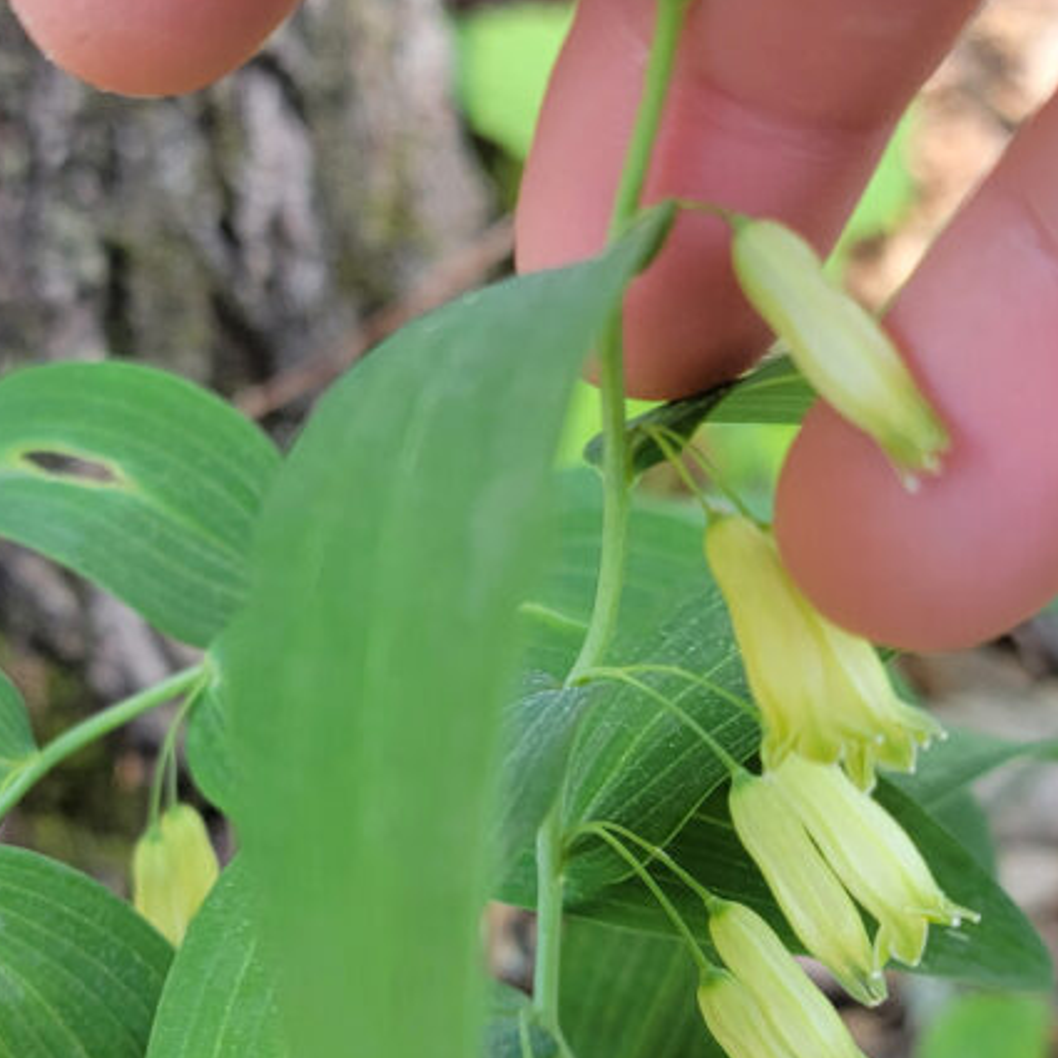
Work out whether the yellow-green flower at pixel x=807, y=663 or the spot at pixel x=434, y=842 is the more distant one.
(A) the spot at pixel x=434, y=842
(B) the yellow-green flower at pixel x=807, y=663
B
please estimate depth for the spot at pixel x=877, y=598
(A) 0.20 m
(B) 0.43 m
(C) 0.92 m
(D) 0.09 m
A
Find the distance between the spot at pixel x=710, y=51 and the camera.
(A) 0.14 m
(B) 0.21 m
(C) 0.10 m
B
